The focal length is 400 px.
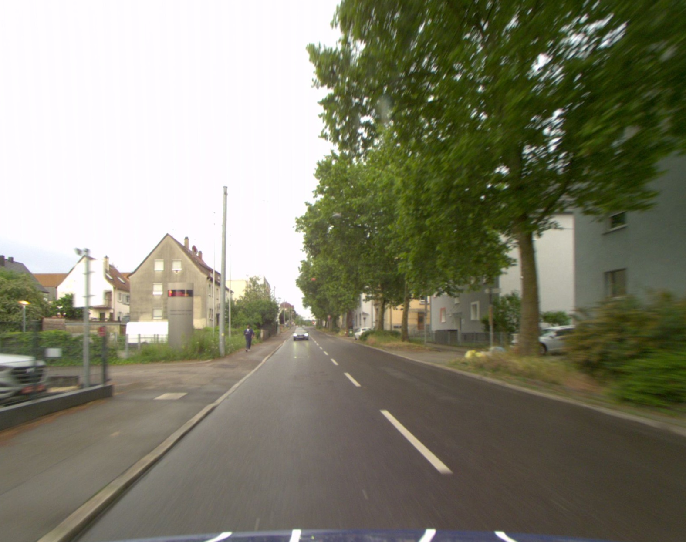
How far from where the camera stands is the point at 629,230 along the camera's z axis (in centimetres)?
1578

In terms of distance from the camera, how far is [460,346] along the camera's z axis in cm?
3058

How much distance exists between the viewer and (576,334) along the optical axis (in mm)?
8453

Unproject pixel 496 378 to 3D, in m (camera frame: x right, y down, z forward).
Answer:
(4.05, 2.95, 10.96)

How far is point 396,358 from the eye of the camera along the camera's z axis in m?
19.4

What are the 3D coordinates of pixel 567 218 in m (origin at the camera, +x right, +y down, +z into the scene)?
(16.05, -3.55, 32.16)

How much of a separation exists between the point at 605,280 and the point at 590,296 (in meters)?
0.94

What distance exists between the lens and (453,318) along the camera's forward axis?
39.5 meters

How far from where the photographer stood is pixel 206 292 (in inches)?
1745

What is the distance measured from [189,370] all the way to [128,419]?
8.76 m

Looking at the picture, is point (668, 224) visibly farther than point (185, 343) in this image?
No

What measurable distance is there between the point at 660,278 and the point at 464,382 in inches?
313

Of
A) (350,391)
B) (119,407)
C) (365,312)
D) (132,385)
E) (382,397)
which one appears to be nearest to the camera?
(119,407)

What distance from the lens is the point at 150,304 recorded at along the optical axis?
143 feet

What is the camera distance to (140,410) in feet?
23.6

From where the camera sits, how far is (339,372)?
45.3ft

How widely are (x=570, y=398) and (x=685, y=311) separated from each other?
7.84ft

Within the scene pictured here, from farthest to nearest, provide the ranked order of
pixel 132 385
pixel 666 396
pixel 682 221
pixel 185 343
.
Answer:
pixel 185 343, pixel 682 221, pixel 132 385, pixel 666 396

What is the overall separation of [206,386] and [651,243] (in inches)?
598

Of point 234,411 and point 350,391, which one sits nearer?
point 234,411

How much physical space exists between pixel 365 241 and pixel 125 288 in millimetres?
42527

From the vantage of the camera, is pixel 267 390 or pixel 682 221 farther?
pixel 682 221

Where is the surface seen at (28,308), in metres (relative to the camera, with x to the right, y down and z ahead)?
(-31.66, 3.50, 36.20)
